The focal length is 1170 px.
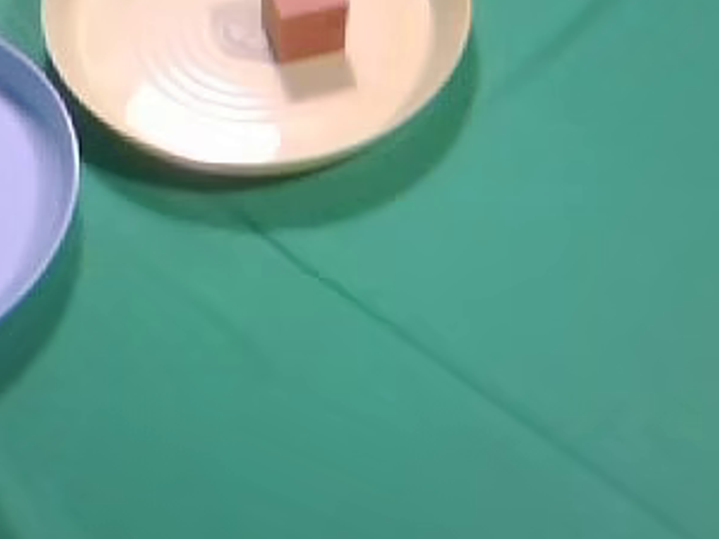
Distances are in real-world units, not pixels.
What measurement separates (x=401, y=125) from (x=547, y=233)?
80 mm

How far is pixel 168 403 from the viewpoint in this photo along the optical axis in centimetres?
44.0

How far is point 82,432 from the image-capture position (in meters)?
0.431

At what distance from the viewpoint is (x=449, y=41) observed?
1.715 ft

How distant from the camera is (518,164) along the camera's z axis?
50.8 centimetres

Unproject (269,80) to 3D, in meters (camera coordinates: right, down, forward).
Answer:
(-0.039, -0.083, 0.514)

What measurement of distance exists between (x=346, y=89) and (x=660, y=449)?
0.198 meters

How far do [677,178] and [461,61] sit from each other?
10.7 cm

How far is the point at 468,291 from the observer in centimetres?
47.3

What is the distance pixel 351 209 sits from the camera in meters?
0.492

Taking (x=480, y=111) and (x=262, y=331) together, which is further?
(x=480, y=111)

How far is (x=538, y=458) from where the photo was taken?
0.435m

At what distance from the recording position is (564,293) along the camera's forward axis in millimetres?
474

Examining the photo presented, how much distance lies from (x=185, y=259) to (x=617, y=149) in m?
0.189

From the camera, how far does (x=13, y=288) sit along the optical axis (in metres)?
0.450

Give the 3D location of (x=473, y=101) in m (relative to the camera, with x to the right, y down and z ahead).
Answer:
(0.049, -0.073, 0.526)

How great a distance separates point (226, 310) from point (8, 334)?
8.6 cm

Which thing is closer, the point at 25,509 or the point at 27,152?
the point at 25,509

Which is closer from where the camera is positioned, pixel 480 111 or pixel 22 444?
pixel 22 444

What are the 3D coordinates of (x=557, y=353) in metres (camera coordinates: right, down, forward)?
(0.075, 0.032, 0.459)

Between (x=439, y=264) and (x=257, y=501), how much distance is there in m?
0.125
